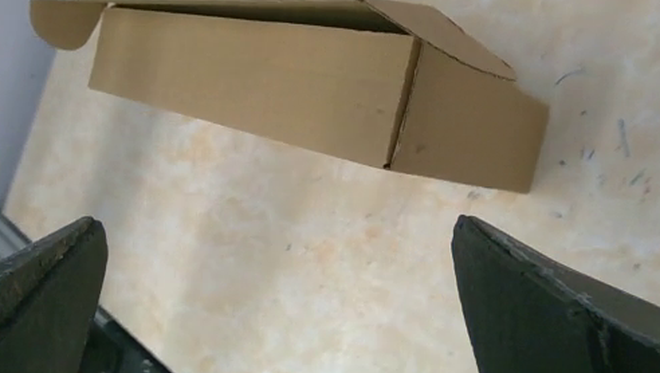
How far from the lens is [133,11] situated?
1.231ft

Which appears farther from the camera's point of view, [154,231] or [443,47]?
[154,231]

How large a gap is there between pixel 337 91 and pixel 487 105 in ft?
0.304

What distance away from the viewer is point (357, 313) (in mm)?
463

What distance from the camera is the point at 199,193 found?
0.585 m

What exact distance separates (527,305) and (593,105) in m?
0.316

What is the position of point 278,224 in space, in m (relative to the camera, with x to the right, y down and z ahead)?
(-0.047, 0.033, 0.520)

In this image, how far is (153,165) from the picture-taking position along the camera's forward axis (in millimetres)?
633

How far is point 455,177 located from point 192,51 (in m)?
0.167

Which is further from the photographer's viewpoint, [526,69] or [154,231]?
[154,231]

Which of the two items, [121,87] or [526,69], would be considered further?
[526,69]

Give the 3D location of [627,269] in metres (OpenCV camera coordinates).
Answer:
(0.178, 0.049, 0.362)

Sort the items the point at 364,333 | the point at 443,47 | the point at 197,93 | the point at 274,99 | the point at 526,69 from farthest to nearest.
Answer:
the point at 364,333 > the point at 526,69 > the point at 197,93 > the point at 274,99 > the point at 443,47

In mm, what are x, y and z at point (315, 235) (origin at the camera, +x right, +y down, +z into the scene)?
(-13, 41, 495)

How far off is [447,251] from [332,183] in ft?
0.381

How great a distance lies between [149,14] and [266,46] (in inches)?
4.38

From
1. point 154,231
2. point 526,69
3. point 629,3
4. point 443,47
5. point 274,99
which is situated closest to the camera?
point 443,47

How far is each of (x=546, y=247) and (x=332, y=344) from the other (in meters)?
0.183

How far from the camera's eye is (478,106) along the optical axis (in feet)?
1.003

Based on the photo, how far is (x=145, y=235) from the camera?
0.624 metres

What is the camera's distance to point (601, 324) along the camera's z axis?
86mm

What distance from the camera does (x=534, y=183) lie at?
39.8 centimetres

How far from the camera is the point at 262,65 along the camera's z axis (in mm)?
300
